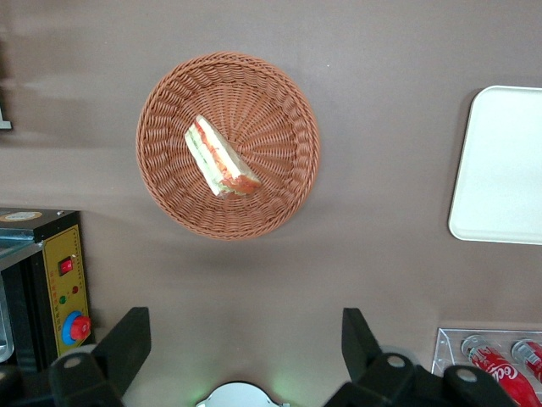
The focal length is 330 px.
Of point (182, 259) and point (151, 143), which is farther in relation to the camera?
point (182, 259)

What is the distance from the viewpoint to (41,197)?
601mm

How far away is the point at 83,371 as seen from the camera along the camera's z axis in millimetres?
100

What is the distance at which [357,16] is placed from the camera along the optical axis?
1.698 feet

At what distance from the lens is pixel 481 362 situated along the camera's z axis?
23.85 inches

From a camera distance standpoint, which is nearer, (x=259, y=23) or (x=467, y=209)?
(x=259, y=23)

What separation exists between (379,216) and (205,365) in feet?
1.52

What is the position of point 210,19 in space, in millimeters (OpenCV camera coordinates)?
(-101, -303, 524)

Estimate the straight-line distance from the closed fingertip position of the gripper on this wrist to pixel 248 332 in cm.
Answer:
53.6

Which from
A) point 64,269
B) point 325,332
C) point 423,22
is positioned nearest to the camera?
point 423,22

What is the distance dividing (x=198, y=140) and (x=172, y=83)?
94 mm

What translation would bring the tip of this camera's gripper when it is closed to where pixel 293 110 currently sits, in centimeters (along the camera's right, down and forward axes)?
(4.4, -20.7, 36.0)

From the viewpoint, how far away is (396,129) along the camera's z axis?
55.8cm

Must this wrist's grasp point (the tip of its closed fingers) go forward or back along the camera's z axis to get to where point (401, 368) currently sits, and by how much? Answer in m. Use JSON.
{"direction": "back", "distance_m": 0.063}

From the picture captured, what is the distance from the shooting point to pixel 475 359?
620 mm

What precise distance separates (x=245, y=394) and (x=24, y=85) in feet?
2.27

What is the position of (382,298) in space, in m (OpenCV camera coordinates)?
(0.211, 0.176, 0.634)

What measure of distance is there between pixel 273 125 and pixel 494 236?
0.45m

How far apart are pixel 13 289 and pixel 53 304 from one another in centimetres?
6.2

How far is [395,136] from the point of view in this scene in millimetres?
561

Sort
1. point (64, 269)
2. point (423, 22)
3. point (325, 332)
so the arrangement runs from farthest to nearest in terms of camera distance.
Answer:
1. point (325, 332)
2. point (64, 269)
3. point (423, 22)

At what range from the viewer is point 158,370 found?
0.69 m

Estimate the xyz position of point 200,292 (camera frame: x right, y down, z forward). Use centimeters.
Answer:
(-14.3, 16.4, 64.0)

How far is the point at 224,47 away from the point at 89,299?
0.54 m

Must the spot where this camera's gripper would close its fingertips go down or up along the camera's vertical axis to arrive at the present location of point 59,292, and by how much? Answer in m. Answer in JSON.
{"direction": "down", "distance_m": 0.091}

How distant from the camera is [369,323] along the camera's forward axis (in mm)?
648

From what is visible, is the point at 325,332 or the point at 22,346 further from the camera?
the point at 325,332
